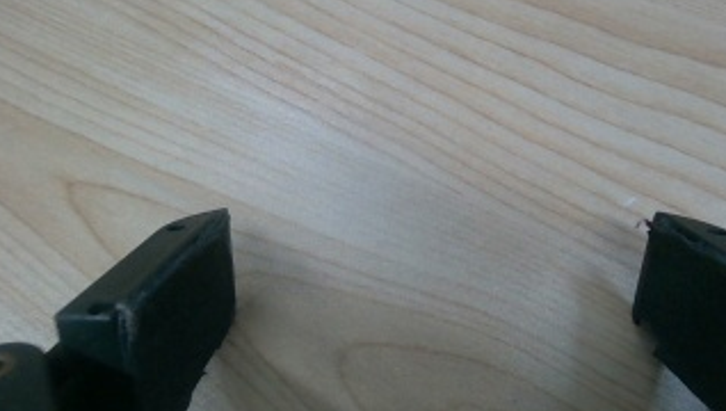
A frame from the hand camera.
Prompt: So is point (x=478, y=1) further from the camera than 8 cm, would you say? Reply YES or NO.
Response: YES

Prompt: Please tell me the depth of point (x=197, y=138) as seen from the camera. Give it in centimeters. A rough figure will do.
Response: 13 cm

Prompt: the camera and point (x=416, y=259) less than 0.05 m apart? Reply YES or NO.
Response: NO

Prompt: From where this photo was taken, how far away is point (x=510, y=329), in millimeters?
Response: 101 mm

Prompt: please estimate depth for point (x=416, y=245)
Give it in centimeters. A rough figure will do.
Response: 11 cm

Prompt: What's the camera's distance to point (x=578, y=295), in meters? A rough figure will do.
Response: 0.10 m

